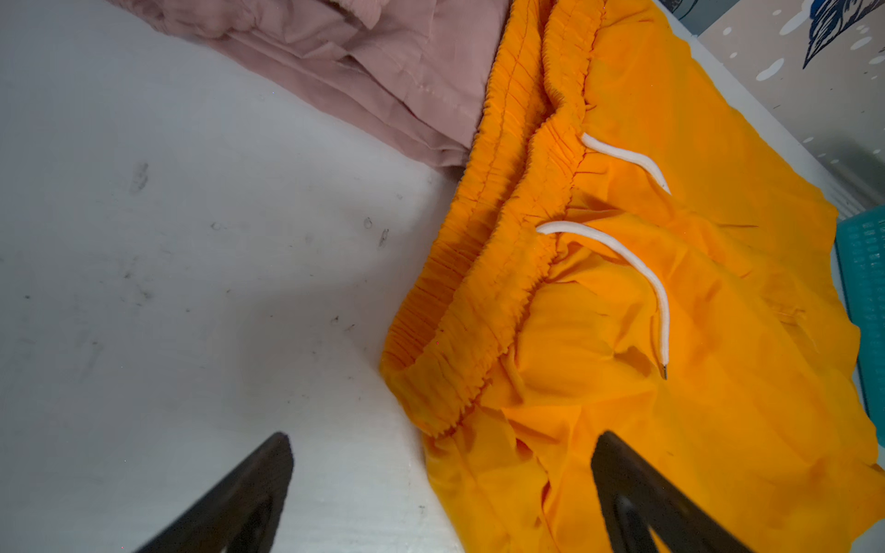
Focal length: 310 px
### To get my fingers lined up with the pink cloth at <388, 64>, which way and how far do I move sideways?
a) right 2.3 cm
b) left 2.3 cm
b) left 2.3 cm

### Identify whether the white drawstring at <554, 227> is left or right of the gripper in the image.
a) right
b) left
a) right

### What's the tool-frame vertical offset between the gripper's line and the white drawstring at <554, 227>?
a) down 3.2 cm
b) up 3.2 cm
b) up 3.2 cm

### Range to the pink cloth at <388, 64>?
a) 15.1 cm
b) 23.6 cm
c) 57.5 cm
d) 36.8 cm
a) 15.1 cm

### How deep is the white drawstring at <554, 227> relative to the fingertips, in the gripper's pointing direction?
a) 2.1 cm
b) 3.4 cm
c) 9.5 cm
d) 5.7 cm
c) 9.5 cm

